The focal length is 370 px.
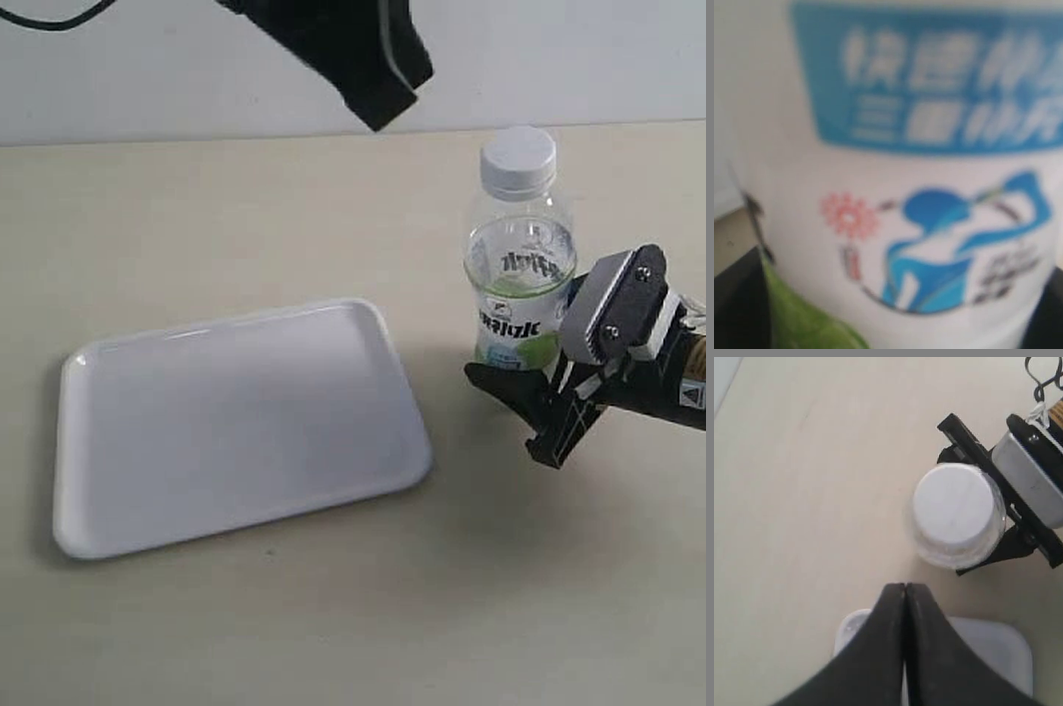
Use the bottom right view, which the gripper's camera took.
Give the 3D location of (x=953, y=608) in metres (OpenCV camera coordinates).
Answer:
(0.069, 0.082, 0.396)

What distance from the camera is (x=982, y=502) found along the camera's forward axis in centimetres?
18.4

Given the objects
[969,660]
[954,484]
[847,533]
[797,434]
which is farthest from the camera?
[797,434]

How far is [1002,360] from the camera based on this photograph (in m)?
0.465

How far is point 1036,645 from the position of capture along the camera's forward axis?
36.7cm

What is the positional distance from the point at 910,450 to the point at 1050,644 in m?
0.267

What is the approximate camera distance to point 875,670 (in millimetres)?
72

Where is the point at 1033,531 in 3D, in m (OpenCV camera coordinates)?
(0.125, 0.000, 0.319)

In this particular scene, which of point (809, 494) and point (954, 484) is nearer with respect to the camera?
point (954, 484)

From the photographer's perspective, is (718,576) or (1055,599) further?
(718,576)

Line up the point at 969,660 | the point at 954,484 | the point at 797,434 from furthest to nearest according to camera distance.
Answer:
the point at 797,434
the point at 954,484
the point at 969,660

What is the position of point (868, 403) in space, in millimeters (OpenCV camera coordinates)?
(-27, -172, 496)

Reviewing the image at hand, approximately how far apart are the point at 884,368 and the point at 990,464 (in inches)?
10.33

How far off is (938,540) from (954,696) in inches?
5.01

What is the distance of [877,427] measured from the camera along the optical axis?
48.2cm

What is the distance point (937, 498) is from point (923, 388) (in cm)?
34.0

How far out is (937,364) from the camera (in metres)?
0.487

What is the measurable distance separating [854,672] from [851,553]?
371mm

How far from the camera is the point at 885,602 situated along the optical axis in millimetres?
102

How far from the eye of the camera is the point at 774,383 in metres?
0.541

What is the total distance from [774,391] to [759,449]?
9.3 cm

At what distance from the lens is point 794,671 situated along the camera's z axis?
1.359 feet
